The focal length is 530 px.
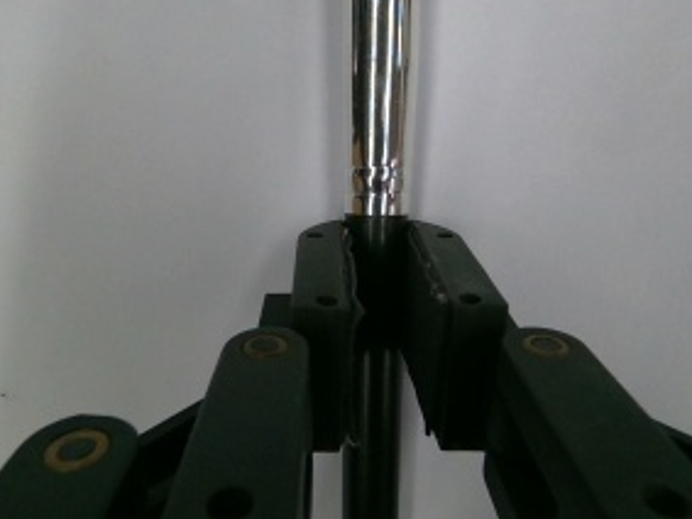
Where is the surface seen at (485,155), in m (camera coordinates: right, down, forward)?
(0.027, -0.020, 0.103)

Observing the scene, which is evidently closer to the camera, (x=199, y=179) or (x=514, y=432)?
(x=514, y=432)

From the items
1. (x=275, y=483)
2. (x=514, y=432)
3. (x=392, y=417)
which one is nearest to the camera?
(x=275, y=483)

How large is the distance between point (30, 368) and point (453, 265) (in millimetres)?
89

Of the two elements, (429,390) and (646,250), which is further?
(646,250)

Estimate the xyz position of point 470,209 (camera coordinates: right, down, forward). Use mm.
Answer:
(24, -10, 104)

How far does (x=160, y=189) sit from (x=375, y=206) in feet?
0.14

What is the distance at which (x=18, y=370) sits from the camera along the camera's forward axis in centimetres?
10.9

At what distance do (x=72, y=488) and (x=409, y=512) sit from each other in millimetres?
82

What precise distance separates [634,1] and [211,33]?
79 millimetres

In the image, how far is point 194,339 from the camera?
4.26 inches

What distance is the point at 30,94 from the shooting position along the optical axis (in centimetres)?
10.0

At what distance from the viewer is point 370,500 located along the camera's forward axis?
0.313 ft

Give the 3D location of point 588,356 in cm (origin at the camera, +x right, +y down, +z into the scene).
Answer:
(3.2, 1.3, 7.0)

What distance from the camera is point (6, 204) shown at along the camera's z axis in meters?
0.10

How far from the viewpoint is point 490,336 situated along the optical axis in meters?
0.07

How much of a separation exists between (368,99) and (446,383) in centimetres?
4.5

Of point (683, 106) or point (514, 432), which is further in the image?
point (683, 106)

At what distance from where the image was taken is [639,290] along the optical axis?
0.11 m

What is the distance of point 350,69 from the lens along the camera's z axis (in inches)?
3.43

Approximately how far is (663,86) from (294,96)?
2.76 inches

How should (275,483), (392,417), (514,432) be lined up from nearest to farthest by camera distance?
(275,483) < (514,432) < (392,417)

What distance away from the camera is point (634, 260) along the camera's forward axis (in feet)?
0.35
